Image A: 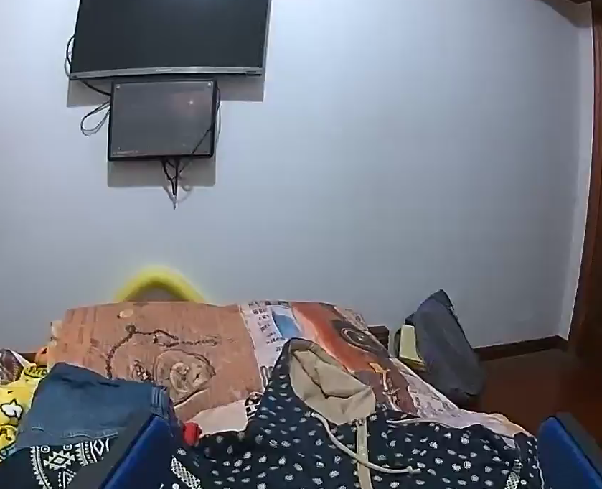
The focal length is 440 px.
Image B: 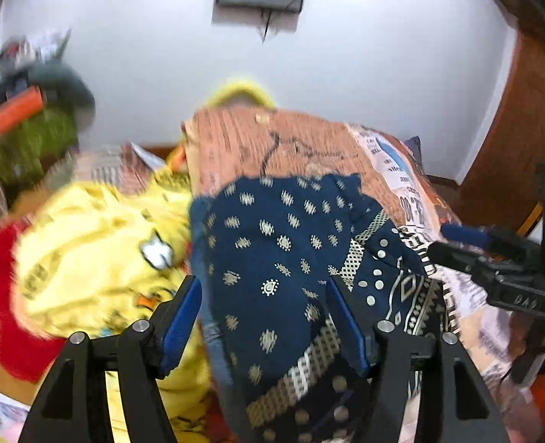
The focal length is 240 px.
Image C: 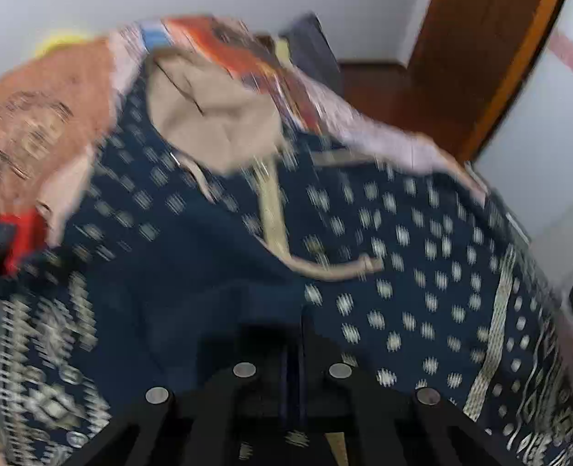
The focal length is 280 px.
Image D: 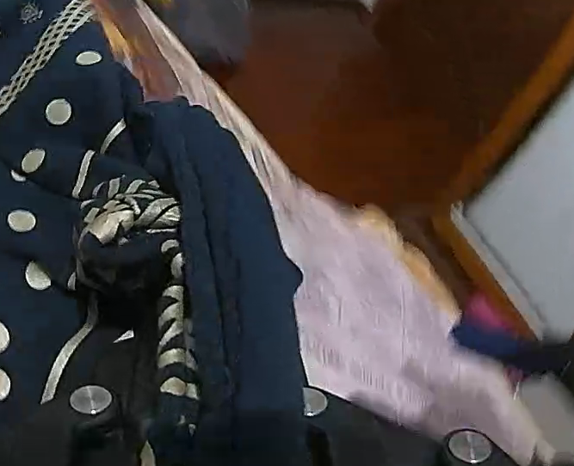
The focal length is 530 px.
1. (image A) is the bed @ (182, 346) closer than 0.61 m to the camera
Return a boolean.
False
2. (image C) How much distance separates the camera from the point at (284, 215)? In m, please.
I'd say 0.19 m.
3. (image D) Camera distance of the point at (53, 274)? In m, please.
The point at (53, 274) sits about 0.14 m away.
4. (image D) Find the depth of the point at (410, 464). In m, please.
Approximately 0.08 m.
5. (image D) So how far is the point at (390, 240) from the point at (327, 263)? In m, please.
That's roughly 0.08 m.
